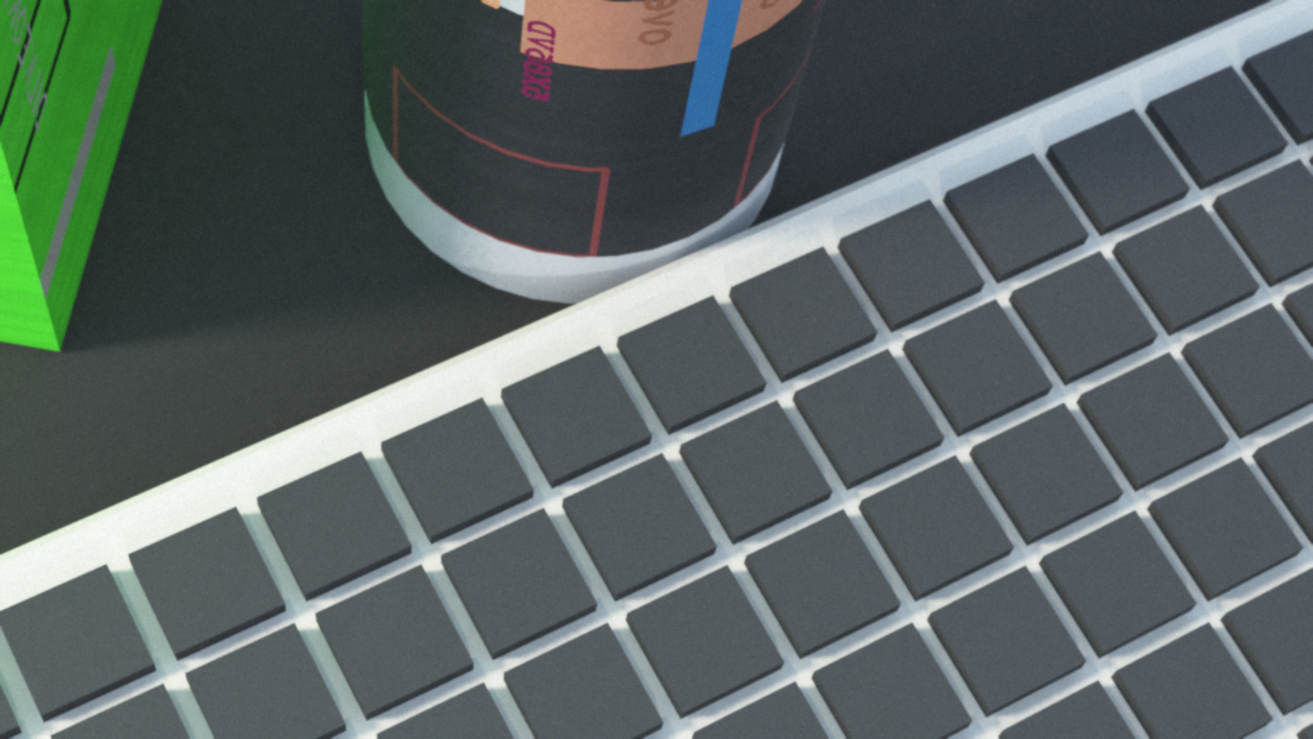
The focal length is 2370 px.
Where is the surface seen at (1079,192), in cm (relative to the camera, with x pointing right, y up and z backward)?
(6.5, 2.7, -36.4)

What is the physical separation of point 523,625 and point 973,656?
0.06m

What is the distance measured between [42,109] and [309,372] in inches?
2.37

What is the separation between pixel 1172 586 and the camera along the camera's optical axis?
0.34 metres

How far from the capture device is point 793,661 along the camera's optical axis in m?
0.33

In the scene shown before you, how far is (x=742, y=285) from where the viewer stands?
35.1 centimetres

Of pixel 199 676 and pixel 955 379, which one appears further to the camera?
pixel 955 379

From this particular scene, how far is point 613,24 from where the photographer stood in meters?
0.30

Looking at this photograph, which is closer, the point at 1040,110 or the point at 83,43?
the point at 83,43

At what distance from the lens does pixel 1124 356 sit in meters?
0.35

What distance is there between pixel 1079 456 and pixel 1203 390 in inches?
0.97

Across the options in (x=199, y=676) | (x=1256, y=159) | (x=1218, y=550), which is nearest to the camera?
(x=199, y=676)

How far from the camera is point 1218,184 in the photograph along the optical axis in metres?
0.37

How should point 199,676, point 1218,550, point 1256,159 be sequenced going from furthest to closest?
point 1256,159, point 1218,550, point 199,676

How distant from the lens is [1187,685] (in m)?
0.33

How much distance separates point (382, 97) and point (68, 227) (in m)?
0.05

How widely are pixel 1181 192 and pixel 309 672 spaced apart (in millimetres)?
152

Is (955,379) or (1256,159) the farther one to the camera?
(1256,159)

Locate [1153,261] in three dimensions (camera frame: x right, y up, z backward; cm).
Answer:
(7.5, 1.6, -35.9)

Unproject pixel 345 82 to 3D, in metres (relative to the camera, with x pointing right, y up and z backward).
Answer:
(-0.050, 0.046, -0.379)

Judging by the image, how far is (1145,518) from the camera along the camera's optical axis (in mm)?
344

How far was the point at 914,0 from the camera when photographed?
15.64 inches
